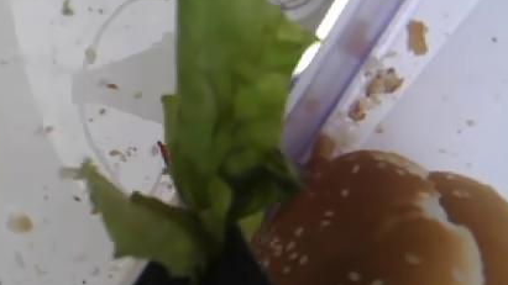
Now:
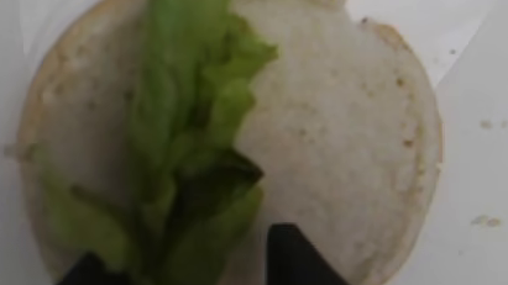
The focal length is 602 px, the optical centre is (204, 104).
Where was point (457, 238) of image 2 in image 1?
[29, 148]
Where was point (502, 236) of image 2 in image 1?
[59, 136]
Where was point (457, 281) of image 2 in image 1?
[47, 179]
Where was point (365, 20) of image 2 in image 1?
out of view
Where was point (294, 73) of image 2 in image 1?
out of view
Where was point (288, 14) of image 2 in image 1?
out of view
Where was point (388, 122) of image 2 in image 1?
out of view
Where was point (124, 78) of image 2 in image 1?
out of view
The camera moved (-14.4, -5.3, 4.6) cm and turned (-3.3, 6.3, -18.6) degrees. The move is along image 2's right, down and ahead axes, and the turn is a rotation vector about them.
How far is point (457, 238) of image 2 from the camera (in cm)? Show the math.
Same point in image 1: (29, 148)
Lens distortion: small
Without the rotation = (29, 148) rotated by (3.3, -6.3, 18.6) degrees = (-44, 44)
Disparity in x = -44 - 457 = -501 px
Pixels from centre = -44 - 204 = -248 px
Depth = (focal length * move right - pixels from centre * move ahead) / disparity = (602 * (-14.4) - (-248) * 4.6) / (-501) = (-8668.8 - (-1140.8)) / (-501) = -7528 / (-501) = 15.0 cm
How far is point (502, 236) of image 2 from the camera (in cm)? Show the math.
Same point in image 1: (59, 136)
Lens distortion: small
Without the rotation = (59, 136) rotated by (3.3, -6.3, 18.6) degrees = (-9, 42)
Disparity in x = -9 - 502 = -511 px
Pixels from centre = -9 - 204 = -213 px
Depth = (focal length * move right - pixels from centre * move ahead) / disparity = (602 * (-14.4) - (-213) * 4.6) / (-511) = (-8668.8 - (-979.8)) / (-511) = -7689 / (-511) = 15.0 cm
